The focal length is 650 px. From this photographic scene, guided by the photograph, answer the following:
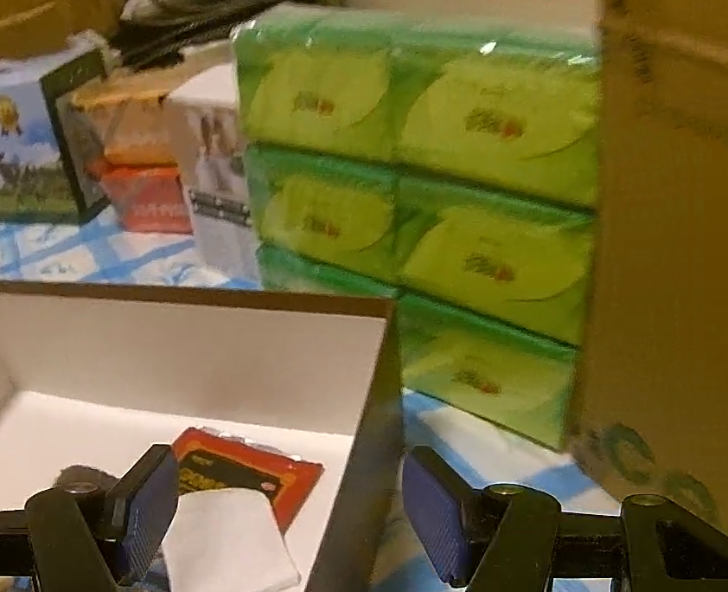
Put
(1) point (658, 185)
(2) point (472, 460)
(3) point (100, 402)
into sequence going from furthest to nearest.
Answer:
(3) point (100, 402) → (2) point (472, 460) → (1) point (658, 185)

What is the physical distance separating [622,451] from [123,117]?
1.848 ft

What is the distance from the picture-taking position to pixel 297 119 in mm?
419

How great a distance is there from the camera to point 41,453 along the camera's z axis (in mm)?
439

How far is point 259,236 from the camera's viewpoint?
19.46 inches

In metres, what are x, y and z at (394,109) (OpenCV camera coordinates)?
(0.019, -0.110, 0.371)

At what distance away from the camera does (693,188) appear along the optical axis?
239 mm

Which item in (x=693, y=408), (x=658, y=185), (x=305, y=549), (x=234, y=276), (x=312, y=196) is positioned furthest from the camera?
(x=234, y=276)

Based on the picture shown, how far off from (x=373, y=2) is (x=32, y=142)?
0.837 meters

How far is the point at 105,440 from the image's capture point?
446mm

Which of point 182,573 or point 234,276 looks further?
point 234,276

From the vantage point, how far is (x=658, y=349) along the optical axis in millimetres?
294

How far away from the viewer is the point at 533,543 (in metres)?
0.087

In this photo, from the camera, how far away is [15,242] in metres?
0.741

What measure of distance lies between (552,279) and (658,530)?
0.276 m

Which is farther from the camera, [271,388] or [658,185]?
[271,388]

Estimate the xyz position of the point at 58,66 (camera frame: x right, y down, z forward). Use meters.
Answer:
(-0.358, -0.278, 0.675)

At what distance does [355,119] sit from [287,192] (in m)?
0.088

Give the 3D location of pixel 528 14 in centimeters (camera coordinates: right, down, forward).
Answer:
(27.5, -45.2, 95.4)

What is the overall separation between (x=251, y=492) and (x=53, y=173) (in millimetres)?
533

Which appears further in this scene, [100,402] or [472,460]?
[100,402]

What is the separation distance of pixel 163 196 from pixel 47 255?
172 millimetres

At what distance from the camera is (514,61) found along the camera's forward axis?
31.4cm
